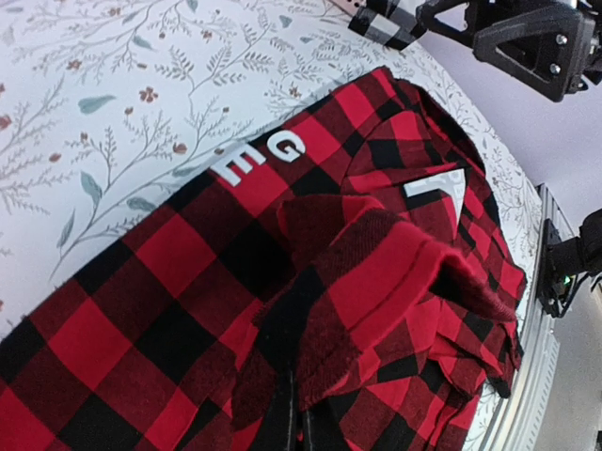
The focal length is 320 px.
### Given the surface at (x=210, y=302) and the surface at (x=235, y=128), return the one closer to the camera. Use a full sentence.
Of the surface at (x=210, y=302) and the surface at (x=235, y=128), nearest the camera position is the surface at (x=210, y=302).

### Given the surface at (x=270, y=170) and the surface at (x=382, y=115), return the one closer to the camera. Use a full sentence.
Of the surface at (x=270, y=170) and the surface at (x=382, y=115), nearest the camera position is the surface at (x=270, y=170).

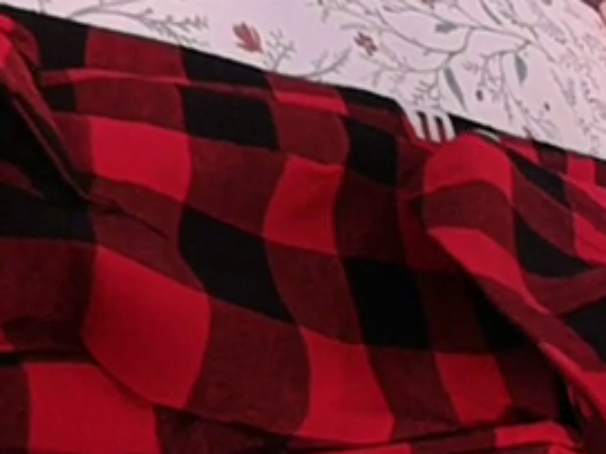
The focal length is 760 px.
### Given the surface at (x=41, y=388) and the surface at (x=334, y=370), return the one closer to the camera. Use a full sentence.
Of the surface at (x=41, y=388) and the surface at (x=334, y=370), nearest the camera position is the surface at (x=41, y=388).

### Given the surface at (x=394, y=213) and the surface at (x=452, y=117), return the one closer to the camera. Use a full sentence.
Of the surface at (x=394, y=213) and the surface at (x=452, y=117), nearest the camera position is the surface at (x=394, y=213).

